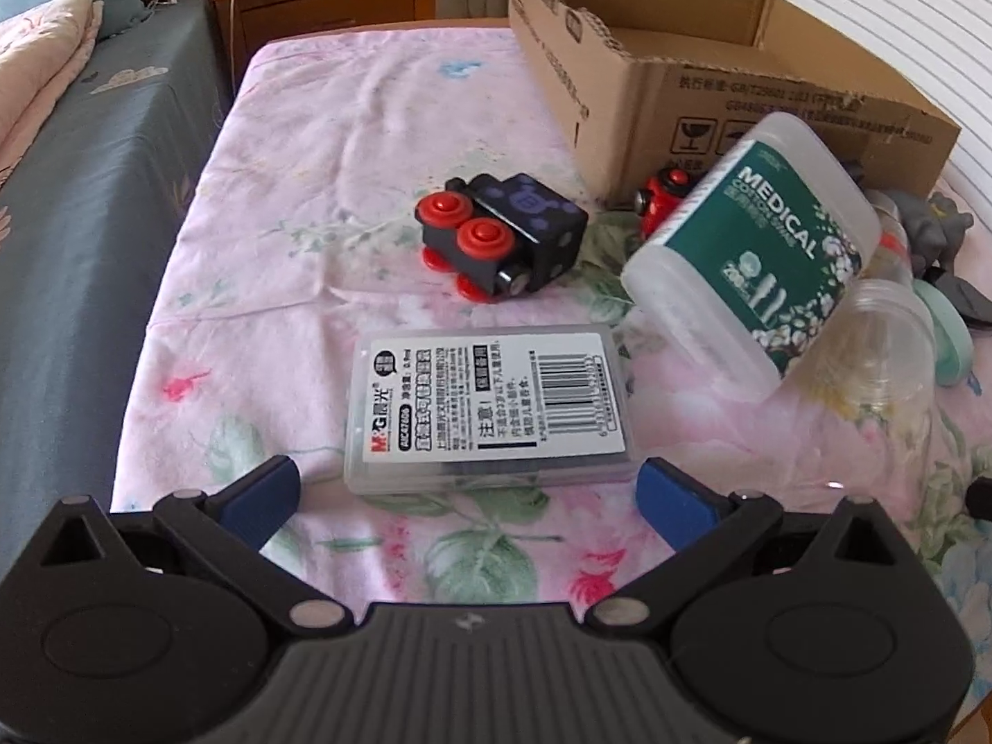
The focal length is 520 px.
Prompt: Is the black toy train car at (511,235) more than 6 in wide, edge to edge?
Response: Nope.

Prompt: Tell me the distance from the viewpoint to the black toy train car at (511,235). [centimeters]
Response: 17.6

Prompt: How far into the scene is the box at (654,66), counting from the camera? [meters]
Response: 0.167

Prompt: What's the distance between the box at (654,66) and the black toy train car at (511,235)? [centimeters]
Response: 8.8

